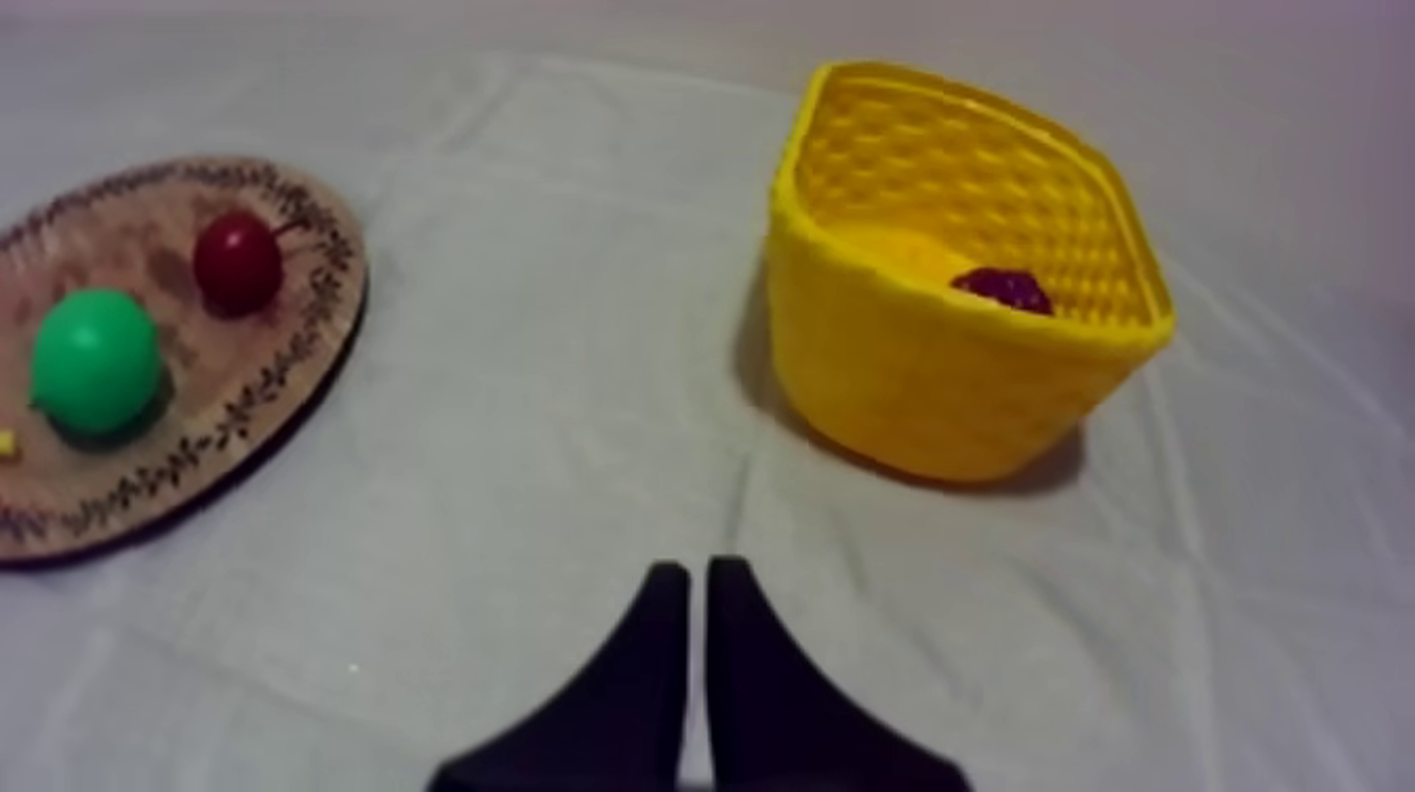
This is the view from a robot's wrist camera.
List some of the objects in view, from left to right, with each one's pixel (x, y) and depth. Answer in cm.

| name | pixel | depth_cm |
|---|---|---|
| green toy fruit | [97, 363] | 25.7 |
| decorative brown plate | [236, 386] | 31.5 |
| red toy cherry | [236, 260] | 33.1 |
| yellow basket | [891, 182] | 46.9 |
| purple toy grapes | [1018, 289] | 38.9 |

